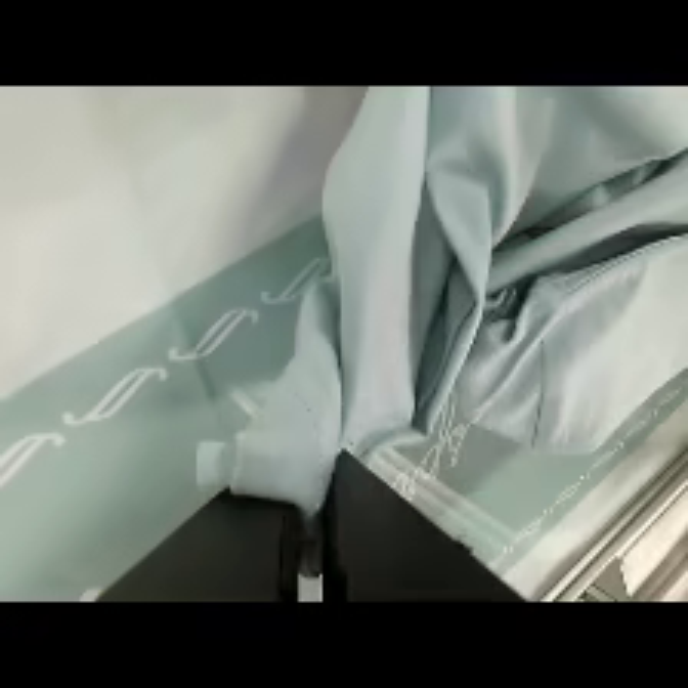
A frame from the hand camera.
please estimate depth for pixel 148,496
Give it in centimeters.

23.7 centimetres

Based on this photo, what's the distance between pixel 93,376 and pixel 311,105? Give it in centimeters.

9.9 centimetres

Guess how far pixel 262,324 is from the lens. Give it in centimeters.

23.7 centimetres

What is the distance between the camera and pixel 93,376? Give it in centimeters.

20.7 centimetres

Give me the depth of pixel 314,204. Give it in centimeters.

22.9 centimetres

what is distance of pixel 324,133 to the camera
Give it in centimeters.

22.0 centimetres

How far from the camera would you say pixel 311,105 is? Give it in centimeters.

21.3 centimetres

please estimate depth for pixel 35,535
Give it in centimeters.

21.7 centimetres

